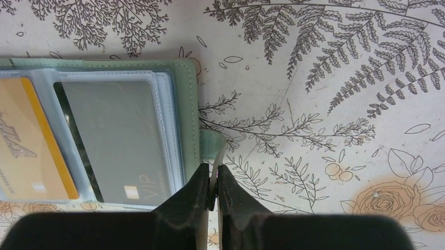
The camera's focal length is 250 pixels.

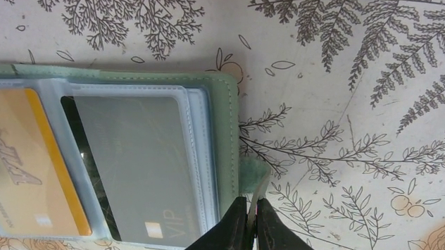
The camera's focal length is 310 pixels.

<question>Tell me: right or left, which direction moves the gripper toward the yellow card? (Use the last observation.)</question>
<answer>left</answer>
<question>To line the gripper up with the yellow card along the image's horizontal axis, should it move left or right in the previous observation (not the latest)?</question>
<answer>left</answer>
